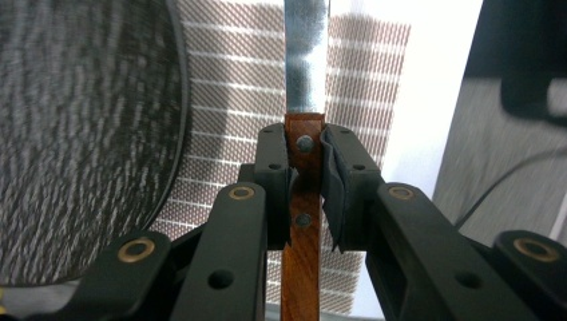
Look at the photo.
Q1. point column 280, row 162 further than 7 inches from cam
A1. No.

Q2. Work out how far point column 466, row 240 is from the blade at pixel column 306, row 60. In inches, please.
A2. 2.8 inches.

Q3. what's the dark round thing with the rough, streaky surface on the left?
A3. it looks like a dark round plate or slab with a textured surface.

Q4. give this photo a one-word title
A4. grip

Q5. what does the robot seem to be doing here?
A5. holding a wooden-handled utensil

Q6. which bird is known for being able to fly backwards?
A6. the hummingbird

